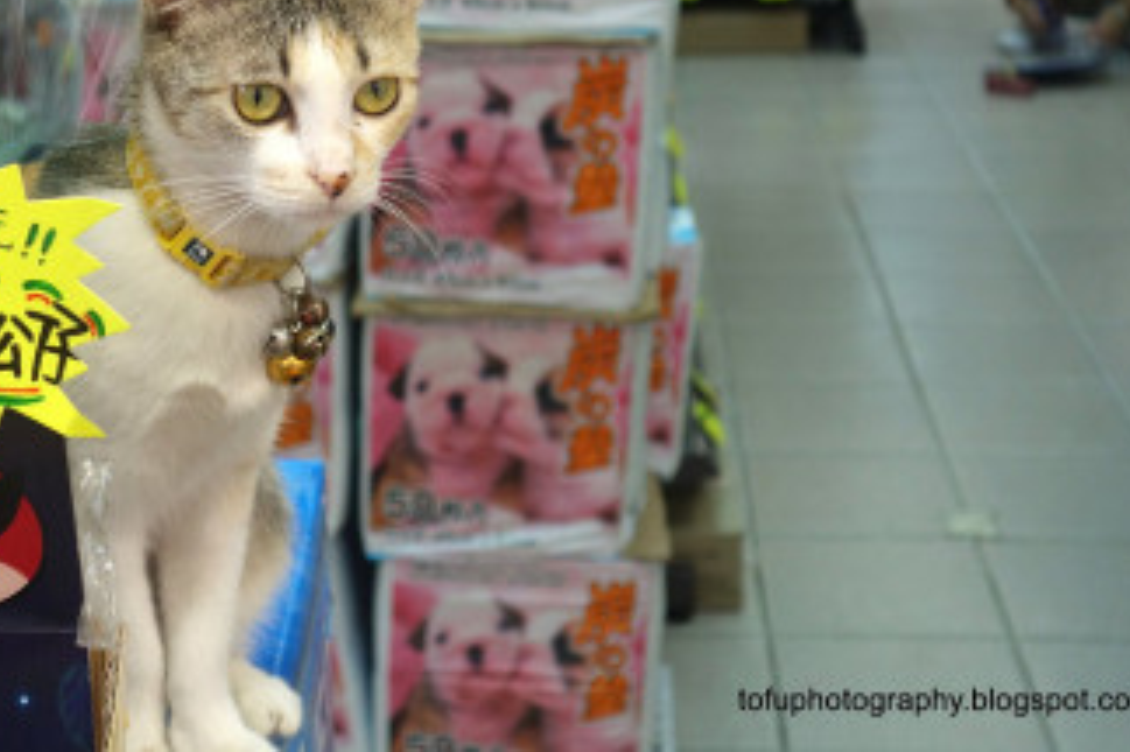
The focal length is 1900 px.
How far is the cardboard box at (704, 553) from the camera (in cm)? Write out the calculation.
Edge pixels: (711, 479), (718, 614)
True span ≈ 26.6 cm
Span in the image = √((718 - 711)² + (614 - 479)²) = 135 px
Depth = focal length × true span / span in the image = 1900 × 26.6 / 135 = 374.4 cm
